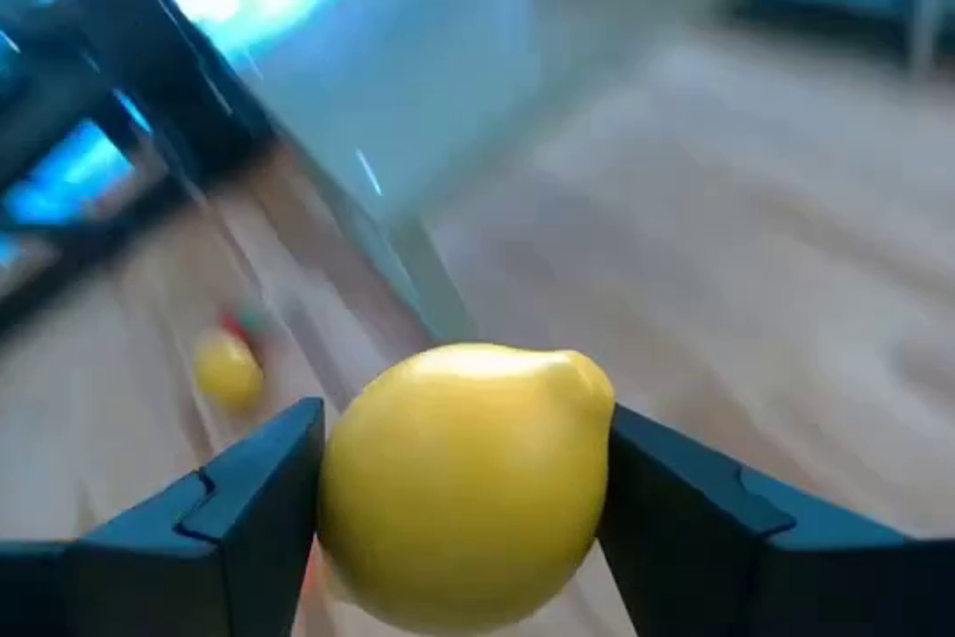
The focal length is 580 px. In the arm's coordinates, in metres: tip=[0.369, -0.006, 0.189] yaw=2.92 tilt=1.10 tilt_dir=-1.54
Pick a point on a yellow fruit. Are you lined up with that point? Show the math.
Yellow fruit: at (465, 474)
Spot straight below the gripper: (457, 414)
Offset right in the picture ≈ 0.009 m
Offset up in the picture ≈ -0.024 m
Picture right, in the arm's axes = (cos(yaw), sin(yaw)) = (cos(2.92), sin(2.92)) = (-0.976, 0.220)
Picture up, in the arm's axes = (-sin(yaw), cos(yaw)) = (-0.220, -0.976)
Move = offset right × picture right + offset up × picture up = 0.009 × (-0.976, 0.220) + (-0.024) × (-0.220, -0.976) = (-0.004, 0.025) m
Goal = tip + move = (0.369, -0.006) + (-0.004, 0.025) = (0.365, 0.019) m
Distance to move = √((-0.004)² + 0.025²) = 0.025 m
Lined up (within 0.02 m)? 0.025 ≥ 0.02, so no
